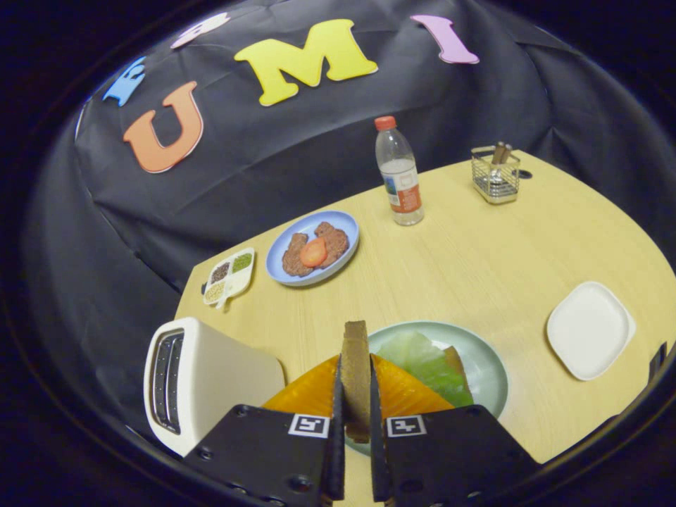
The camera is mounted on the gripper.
**Question:** Report the depth value at the blue plate seen at (313, 248). Give it in cm.
**Answer:** 44.0

**Question:** How far off is the white toaster seen at (203, 376) from whoever took this picture? Give it in cm.
**Answer:** 14.0

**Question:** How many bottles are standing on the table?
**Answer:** One

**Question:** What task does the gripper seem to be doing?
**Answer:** Assembling a sandwich

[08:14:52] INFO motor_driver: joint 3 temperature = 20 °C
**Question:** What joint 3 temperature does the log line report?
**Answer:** 20 °C

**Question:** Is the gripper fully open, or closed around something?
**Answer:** Closed around something

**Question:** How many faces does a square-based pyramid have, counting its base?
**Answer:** Five

